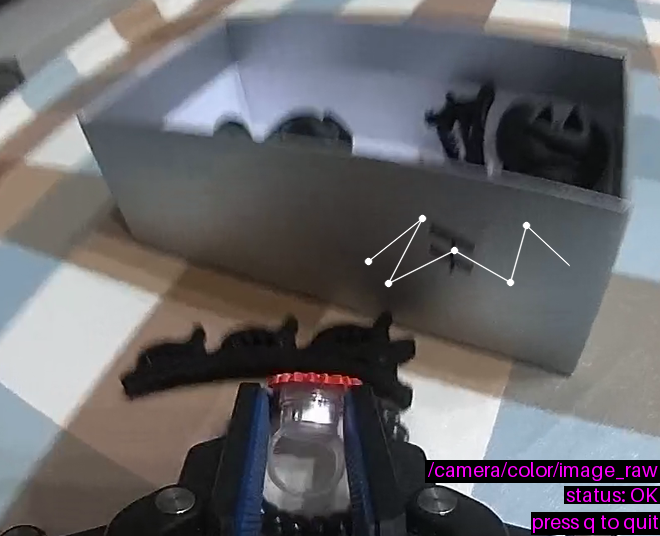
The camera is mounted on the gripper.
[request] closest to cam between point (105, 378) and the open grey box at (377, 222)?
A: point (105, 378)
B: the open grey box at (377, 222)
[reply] B: the open grey box at (377, 222)
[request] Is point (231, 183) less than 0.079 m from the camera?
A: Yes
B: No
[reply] B: No
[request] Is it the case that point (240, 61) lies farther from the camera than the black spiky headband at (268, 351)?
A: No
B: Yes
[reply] B: Yes
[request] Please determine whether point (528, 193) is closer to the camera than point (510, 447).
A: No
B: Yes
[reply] B: Yes
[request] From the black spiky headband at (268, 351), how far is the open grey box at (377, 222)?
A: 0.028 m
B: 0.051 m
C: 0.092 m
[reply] B: 0.051 m
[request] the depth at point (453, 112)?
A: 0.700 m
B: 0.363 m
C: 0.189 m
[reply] C: 0.189 m
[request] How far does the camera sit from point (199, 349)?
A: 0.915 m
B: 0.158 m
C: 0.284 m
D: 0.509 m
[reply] B: 0.158 m
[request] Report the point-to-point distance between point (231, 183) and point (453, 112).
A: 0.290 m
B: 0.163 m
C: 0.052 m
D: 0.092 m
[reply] D: 0.092 m
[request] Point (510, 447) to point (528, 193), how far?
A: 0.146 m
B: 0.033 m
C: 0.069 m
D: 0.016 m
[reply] C: 0.069 m
